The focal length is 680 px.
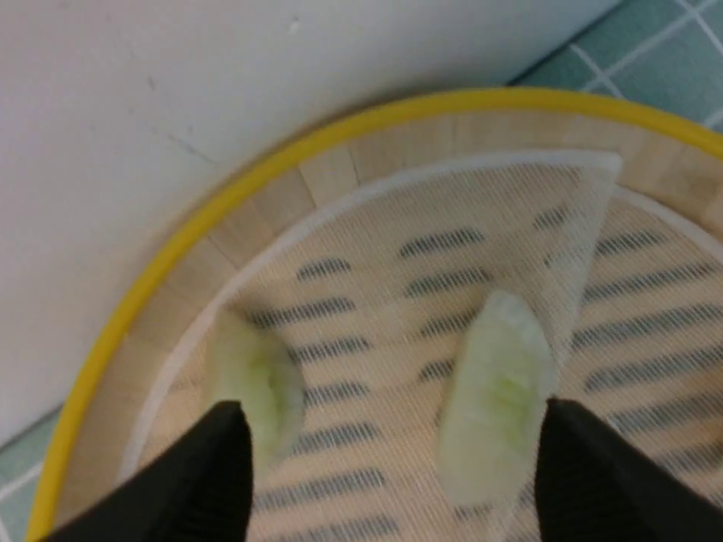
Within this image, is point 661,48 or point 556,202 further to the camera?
point 661,48

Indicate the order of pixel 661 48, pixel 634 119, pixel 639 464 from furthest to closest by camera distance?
pixel 661 48 > pixel 634 119 > pixel 639 464

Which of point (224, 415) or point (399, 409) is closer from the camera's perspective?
point (224, 415)

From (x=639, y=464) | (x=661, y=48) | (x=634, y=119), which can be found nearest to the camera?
(x=639, y=464)

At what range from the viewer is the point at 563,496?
102 millimetres

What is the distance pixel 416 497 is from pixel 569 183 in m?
0.121

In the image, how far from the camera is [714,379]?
22.0 cm

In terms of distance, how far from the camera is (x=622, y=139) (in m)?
0.222

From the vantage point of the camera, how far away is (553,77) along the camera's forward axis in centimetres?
30.4

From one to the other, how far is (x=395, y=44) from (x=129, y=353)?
0.437 ft

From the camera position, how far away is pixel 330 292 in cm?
25.5

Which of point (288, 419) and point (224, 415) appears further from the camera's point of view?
point (288, 419)

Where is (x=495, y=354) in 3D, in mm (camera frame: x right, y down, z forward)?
(48, 30, 240)

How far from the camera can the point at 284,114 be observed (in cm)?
21.1

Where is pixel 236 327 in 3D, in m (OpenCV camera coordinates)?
(-0.044, 0.020, 0.244)

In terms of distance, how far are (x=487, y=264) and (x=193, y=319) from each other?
0.107 meters

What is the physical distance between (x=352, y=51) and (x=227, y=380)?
11.4 cm

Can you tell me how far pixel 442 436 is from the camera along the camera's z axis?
0.764 feet

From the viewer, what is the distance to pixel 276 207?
238mm

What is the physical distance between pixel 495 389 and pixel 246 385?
86 millimetres

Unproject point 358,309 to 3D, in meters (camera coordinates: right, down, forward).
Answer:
(-0.001, 0.014, 0.252)

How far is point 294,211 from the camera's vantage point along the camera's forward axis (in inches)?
9.59

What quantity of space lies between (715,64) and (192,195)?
0.773 feet
